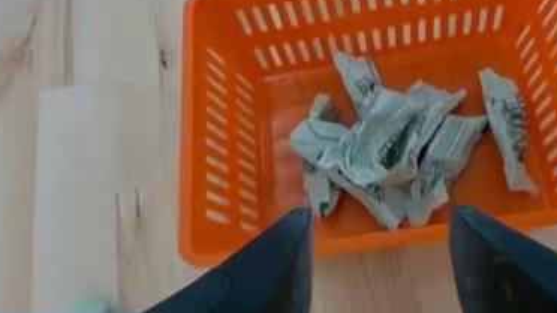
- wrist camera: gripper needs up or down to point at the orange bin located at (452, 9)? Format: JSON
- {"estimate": "up"}
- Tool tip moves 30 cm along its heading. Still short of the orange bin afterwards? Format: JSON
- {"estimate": false}
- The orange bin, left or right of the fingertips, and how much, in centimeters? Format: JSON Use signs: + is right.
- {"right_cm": 3.9}
